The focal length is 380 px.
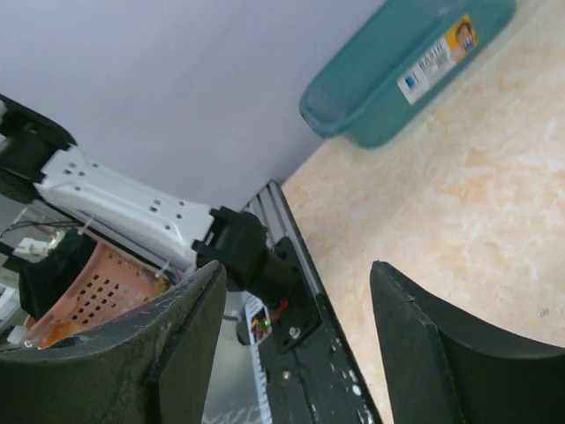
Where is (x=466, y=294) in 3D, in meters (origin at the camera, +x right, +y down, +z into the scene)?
(0.171, 0.076, 0.341)

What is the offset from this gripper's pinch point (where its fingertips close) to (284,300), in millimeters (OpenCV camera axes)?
(-3, 99, 370)

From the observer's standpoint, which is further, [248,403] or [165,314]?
[248,403]

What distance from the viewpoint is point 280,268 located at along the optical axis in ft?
1.693

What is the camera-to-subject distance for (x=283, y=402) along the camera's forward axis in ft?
1.394

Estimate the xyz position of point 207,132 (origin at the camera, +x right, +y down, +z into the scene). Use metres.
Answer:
(-0.141, -0.152, 0.742)

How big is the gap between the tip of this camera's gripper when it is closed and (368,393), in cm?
27.4

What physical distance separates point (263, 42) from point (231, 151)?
211 mm

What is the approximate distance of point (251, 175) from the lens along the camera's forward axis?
801mm

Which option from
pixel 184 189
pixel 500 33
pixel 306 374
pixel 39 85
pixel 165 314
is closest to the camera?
pixel 165 314

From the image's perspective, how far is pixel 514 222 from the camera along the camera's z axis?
346 mm

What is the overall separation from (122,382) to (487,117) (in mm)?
492

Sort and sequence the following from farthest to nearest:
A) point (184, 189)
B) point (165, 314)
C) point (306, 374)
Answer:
point (184, 189) > point (306, 374) > point (165, 314)

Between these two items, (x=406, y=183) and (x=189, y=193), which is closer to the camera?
(x=406, y=183)

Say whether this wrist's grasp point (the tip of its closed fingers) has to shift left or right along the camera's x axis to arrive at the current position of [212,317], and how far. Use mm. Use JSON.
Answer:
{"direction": "left", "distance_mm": 30}

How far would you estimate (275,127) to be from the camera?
76.0 cm

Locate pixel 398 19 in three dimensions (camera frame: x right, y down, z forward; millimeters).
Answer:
(211, -349, 678)

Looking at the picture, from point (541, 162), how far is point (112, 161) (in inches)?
27.11

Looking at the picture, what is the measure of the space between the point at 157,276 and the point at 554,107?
30.11 inches

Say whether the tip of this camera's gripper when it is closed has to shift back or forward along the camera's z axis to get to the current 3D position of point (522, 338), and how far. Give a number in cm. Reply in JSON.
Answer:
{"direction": "back", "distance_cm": 7.7}

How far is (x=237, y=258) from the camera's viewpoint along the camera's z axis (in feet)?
1.500

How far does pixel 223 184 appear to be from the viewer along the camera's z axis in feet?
2.622

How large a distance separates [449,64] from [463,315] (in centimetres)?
52.2

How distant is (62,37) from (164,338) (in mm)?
703

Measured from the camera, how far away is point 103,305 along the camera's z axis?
0.815 m

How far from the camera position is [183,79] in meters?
0.691

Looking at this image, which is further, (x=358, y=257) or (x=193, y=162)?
(x=193, y=162)
